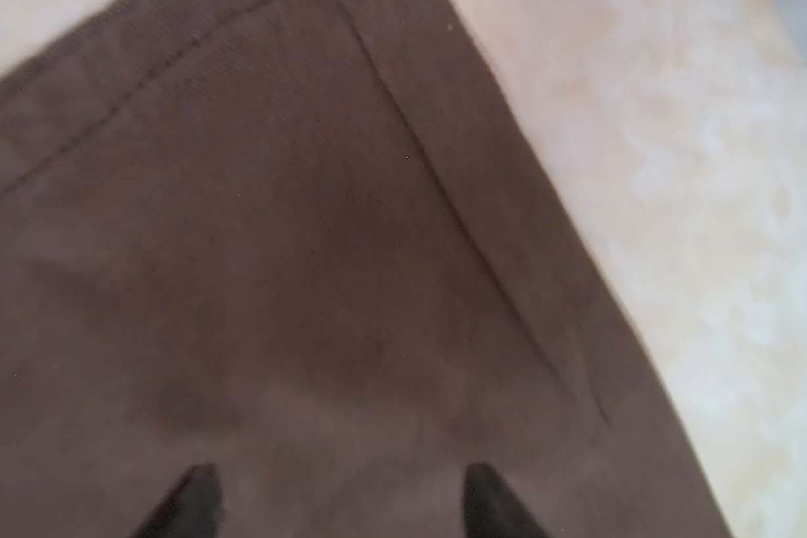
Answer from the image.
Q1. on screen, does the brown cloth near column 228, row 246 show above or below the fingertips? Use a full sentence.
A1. The brown cloth near column 228, row 246 appears above the fingertips in the shot.

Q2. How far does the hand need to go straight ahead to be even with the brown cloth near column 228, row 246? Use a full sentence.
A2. The approach-axis offset between the TCP and the brown cloth is 3 centimetres.

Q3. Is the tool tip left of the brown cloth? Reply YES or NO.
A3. NO

